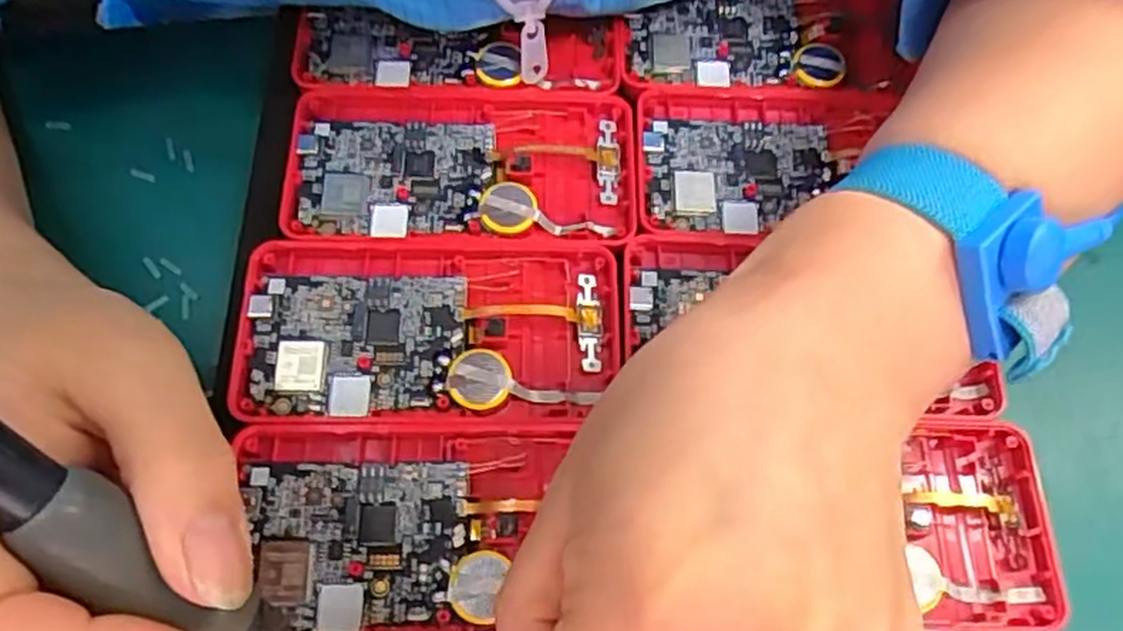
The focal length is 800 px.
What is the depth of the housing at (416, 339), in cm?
26.4
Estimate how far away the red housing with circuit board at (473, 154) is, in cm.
28.9
